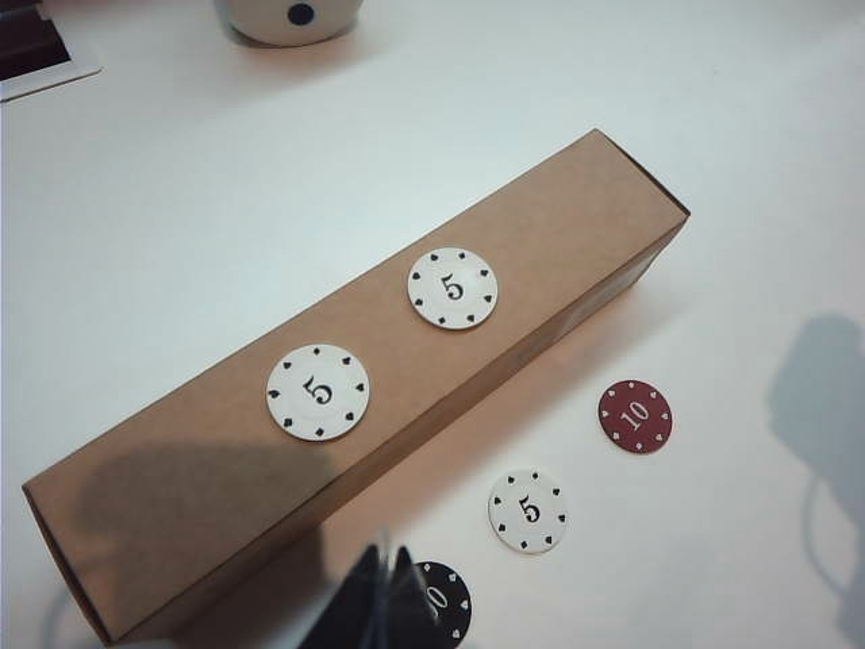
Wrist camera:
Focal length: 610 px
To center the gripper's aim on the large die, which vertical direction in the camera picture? up
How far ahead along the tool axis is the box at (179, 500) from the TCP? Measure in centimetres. 9.4 centimetres
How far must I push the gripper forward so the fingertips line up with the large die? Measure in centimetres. 34.3 centimetres
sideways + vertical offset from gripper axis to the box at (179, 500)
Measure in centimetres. left 8.5 centimetres, then down 8.0 centimetres
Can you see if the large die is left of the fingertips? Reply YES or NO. YES
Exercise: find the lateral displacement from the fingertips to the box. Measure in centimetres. left 8.5 centimetres
